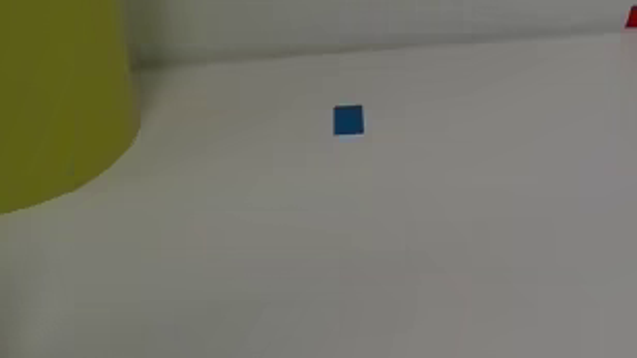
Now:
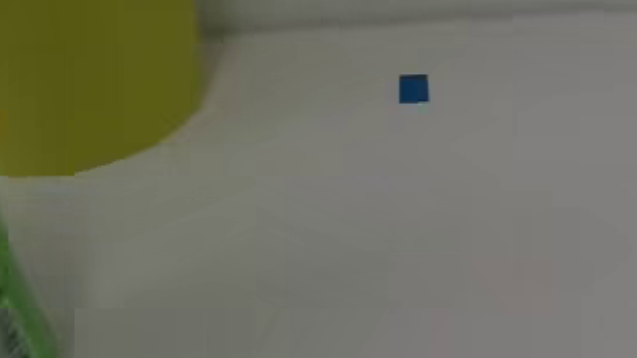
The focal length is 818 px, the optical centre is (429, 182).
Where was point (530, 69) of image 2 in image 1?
[463, 97]
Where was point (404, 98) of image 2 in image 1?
[339, 129]
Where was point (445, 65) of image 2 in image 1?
[380, 94]
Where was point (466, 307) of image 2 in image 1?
[396, 340]
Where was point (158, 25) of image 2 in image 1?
[86, 64]
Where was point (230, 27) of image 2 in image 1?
[165, 61]
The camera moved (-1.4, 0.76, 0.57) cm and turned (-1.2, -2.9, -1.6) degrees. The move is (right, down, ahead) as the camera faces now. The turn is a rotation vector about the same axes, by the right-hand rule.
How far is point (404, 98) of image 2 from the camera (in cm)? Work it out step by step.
In image 1: (339, 129)
Lens distortion: small
Corrected for the turn = (339, 129) rotated by (1.2, 2.9, 1.6) degrees = (382, 110)
Disparity in x = 382 − 404 = -22 px
Pixels from centre = 382 − 429 = -47 px
Depth = (focal length × move right − pixels from centre × move ahead) / disparity = (818 × (-1.4) − (-47) × 0.57) / (-22) = (-1145.2 − (-26.79)) / (-22) = -1118.41 / (-22) = 50.8 cm
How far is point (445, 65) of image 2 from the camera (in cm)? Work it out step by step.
In image 1: (380, 94)
Lens distortion: small
Corrected for the turn = (380, 94) rotated by (1.2, 2.9, 1.6) degrees = (424, 76)
Disparity in x = 424 − 445 = -21 px
Pixels from centre = 424 − 429 = -5 px
Depth = (focal length × move right − pixels from centre × move ahead) / disparity = (818 × (-1.4) − (-5) × 0.57) / (-21) = (-1145.2 − (-2.85)) / (-21) = -1142.35 / (-21) = 54.4 cm
